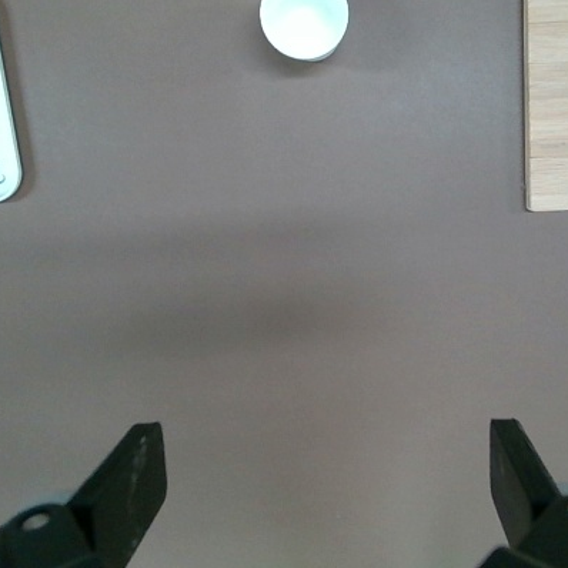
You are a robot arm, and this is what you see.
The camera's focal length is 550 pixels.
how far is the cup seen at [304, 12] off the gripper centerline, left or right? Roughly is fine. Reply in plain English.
With respect to the gripper tips, the lateral displacement of the cup seen at [304, 12] is 4 cm to the left.
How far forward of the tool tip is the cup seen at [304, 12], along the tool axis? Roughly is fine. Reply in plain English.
The forward distance from the fingertips along the approach axis to the cup seen at [304, 12] is 35 cm.
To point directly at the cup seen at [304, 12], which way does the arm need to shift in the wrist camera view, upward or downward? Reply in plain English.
Judging by the wrist camera, the tool tip reaches alignment with the cup seen at [304, 12] by moving up.
